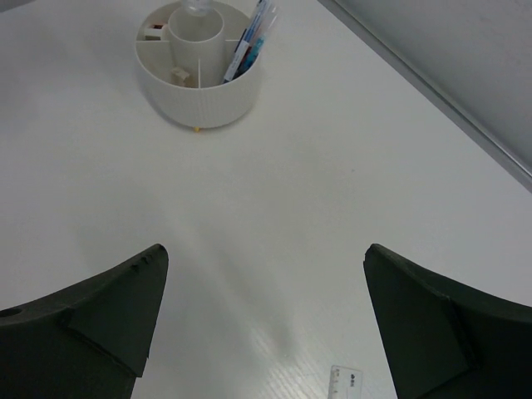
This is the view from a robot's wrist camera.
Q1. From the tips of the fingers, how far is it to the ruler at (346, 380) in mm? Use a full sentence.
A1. Measured at the fingertips, my distance to the ruler at (346, 380) is 261 mm.

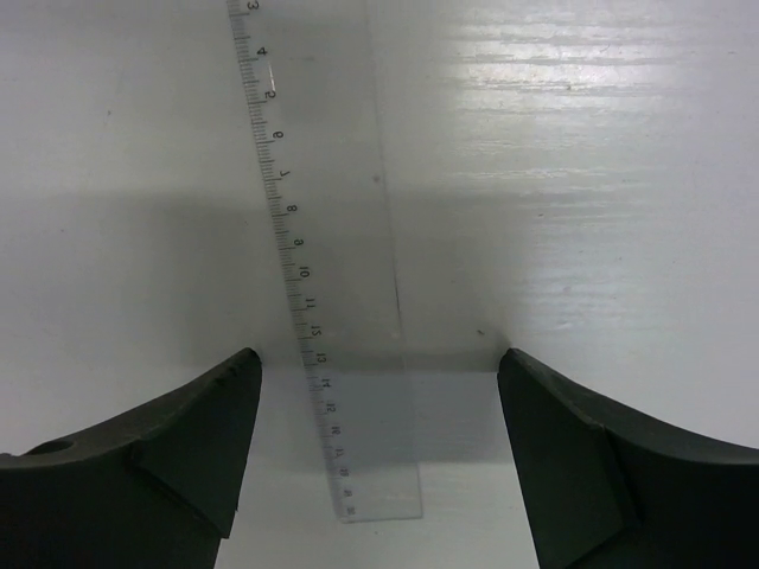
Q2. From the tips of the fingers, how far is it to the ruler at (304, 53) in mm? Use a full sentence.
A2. Measured at the fingertips, my distance to the ruler at (304, 53) is 90 mm.

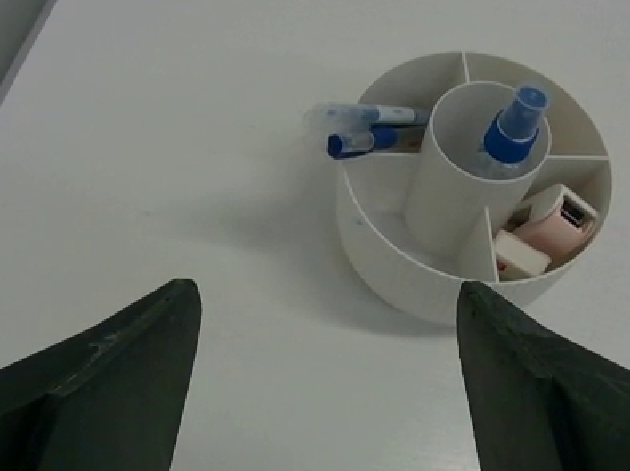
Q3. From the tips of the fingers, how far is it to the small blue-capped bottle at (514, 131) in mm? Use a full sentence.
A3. Measured at the fingertips, my distance to the small blue-capped bottle at (514, 131) is 170 mm.

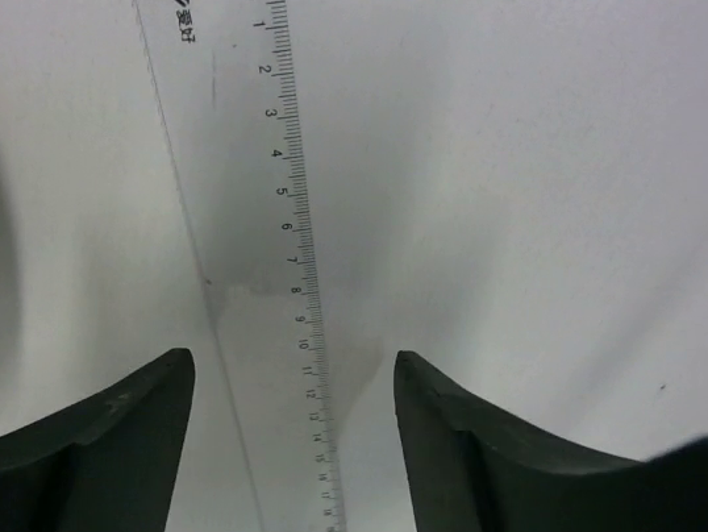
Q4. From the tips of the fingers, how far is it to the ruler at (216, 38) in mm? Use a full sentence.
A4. Measured at the fingertips, my distance to the ruler at (216, 38) is 86 mm.

